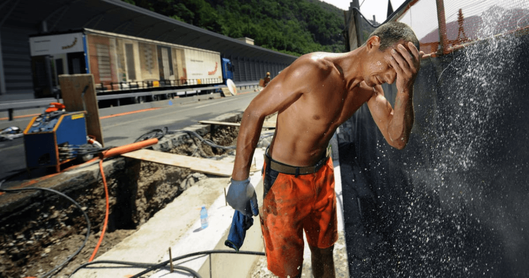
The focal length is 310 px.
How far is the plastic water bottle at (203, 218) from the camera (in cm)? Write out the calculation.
Edge pixels: (203, 205), (204, 228)
Real span ≈ 23.5 cm
Span in the image = √((204 − 203)² + (228 − 205)²) = 23 px
Depth = focal length × real span ÷ span in the image = 310 × 23.5 ÷ 23 = 316.7 cm
